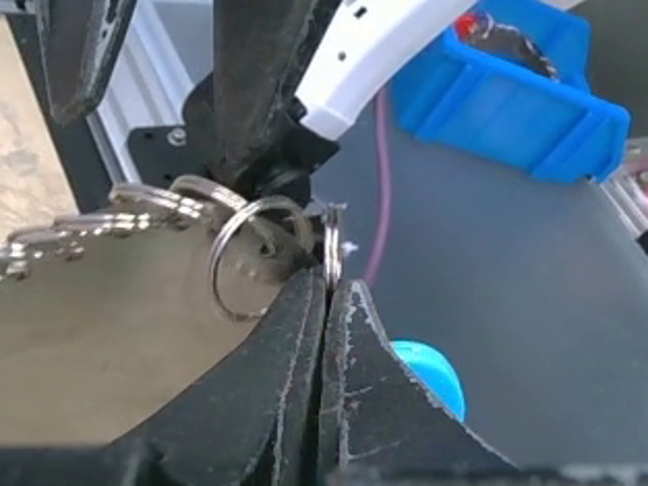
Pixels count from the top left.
the spot at pixel [487, 127] distance from lens (inches): 29.7
camera range to the spot at pixel [104, 73] (inches): 6.0
the spot at pixel [102, 143] depth (from camera) (inches): 23.6
